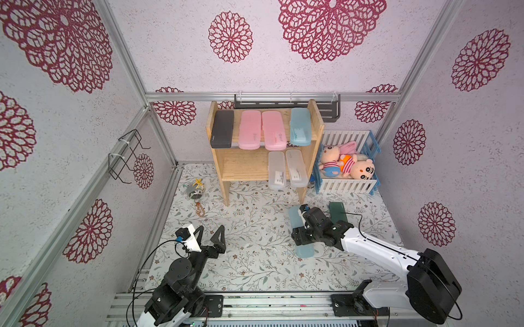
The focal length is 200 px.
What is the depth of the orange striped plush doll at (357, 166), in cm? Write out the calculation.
True size ~ 13.6 cm
Edge pixels: (357, 154), (357, 179)
Apparent size = 179 - 154 = 25 px
Distance from the camera = focal length * true size / apparent size = 200 * 13.6 / 25 = 108.8 cm
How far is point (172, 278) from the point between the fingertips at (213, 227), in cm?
22.8
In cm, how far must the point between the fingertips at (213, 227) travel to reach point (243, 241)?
24.7
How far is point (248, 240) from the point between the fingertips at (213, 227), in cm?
25.8
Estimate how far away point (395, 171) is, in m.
1.034
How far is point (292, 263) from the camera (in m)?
0.862
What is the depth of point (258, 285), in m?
0.804
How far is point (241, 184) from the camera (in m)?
1.141
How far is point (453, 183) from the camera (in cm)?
71.8
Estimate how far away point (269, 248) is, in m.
0.901
